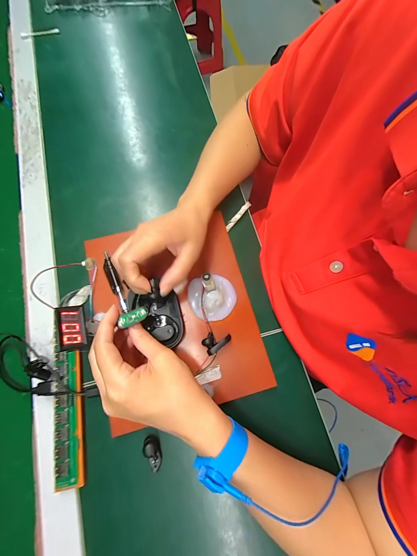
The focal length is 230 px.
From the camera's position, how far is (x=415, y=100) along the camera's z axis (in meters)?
0.155

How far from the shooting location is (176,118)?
1.340 feet

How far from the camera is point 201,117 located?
0.405 meters

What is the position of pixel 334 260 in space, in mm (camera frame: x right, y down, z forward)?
(131, -18, 241)

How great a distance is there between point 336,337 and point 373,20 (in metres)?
0.261

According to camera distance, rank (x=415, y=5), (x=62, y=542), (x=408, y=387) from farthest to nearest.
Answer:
1. (x=62, y=542)
2. (x=408, y=387)
3. (x=415, y=5)

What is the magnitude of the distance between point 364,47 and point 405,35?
0.091 ft

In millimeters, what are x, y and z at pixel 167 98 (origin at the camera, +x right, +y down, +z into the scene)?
(-73, -320, 414)

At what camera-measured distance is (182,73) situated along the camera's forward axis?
425mm

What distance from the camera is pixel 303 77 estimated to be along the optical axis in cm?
22.9

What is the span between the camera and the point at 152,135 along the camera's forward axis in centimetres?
39.8

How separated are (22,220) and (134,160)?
191 millimetres

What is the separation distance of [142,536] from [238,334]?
0.245 m

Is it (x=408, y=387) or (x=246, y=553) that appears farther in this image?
(x=246, y=553)

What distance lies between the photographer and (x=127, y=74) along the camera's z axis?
422 mm

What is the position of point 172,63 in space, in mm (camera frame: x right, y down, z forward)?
(-68, -404, 437)

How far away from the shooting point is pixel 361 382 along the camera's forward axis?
9.23 inches

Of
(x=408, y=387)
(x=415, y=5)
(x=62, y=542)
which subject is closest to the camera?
(x=415, y=5)

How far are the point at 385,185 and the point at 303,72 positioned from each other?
0.463 ft

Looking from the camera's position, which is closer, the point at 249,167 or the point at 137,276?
the point at 137,276

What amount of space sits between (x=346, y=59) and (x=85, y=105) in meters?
0.394

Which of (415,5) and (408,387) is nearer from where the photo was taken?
(415,5)

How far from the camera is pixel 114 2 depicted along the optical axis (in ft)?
1.507
